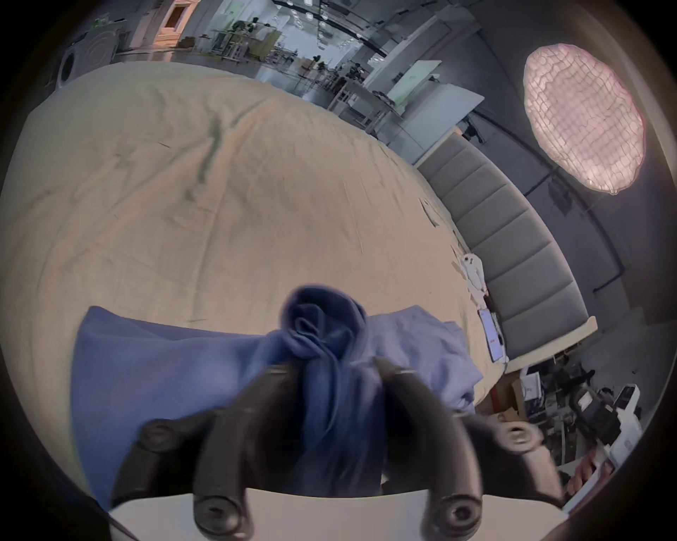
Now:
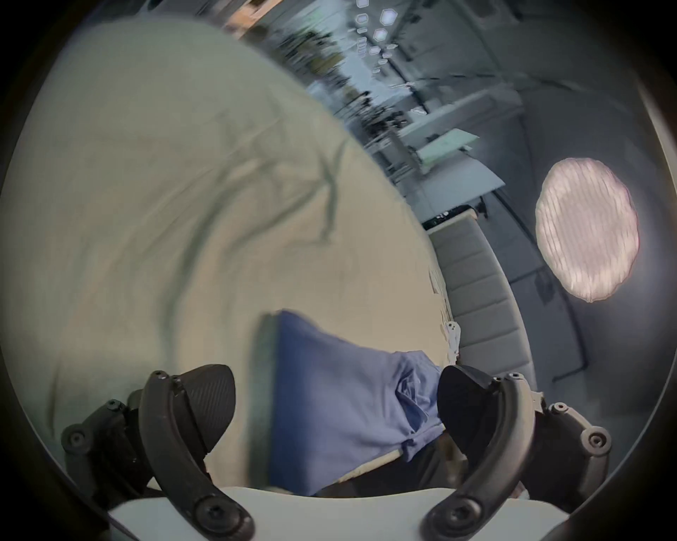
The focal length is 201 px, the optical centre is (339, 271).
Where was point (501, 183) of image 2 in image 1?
[481, 98]
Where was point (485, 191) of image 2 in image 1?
[468, 112]
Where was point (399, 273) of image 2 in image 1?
[357, 206]
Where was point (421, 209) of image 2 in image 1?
[409, 150]
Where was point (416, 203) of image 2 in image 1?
[402, 146]
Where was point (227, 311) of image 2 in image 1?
[63, 316]
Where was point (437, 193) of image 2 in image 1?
[420, 128]
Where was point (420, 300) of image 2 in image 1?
[406, 235]
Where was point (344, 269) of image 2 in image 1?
[220, 222]
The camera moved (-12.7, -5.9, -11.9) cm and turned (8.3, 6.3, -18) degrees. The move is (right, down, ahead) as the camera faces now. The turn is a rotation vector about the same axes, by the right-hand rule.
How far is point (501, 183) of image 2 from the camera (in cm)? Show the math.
In image 1: (481, 98)
Lens distortion: too large to triangulate
Depth by eye ≈ 206.7 cm
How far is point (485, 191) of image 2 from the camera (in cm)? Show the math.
In image 1: (468, 112)
Lens distortion: too large to triangulate
Depth by eye ≈ 223.5 cm
